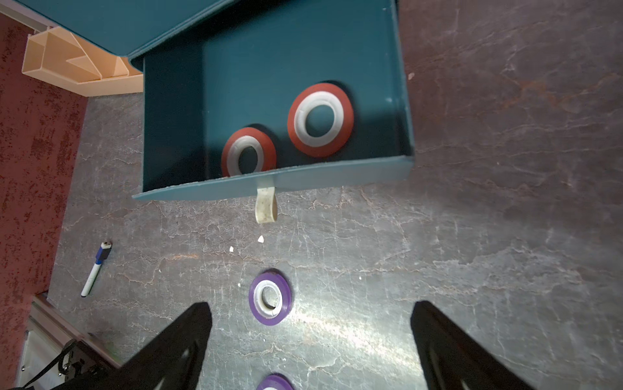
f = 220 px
The purple tape roll at 269,316: how far above or below the gripper axis, as the wrist camera sees it? Roughly is fine. Reply in plain English.
Estimate: 15 cm down.
Along the tool's pointing axis, how far past the tip is the purple tape roll at 269,316? Roughly is fine. Reply in plain English.
Roughly 10 cm.
What's the sideways correction so the jaws line up with the purple tape roll at 269,316? Roughly is fine. Reply in plain English.
Probably 5 cm left.
